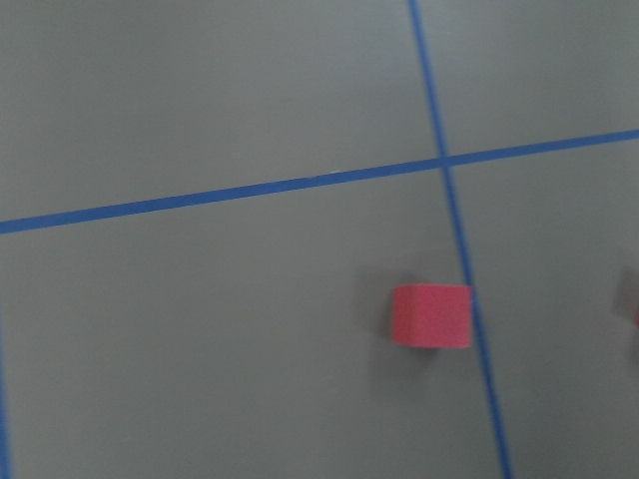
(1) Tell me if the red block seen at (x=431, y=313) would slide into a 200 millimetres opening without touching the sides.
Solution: yes
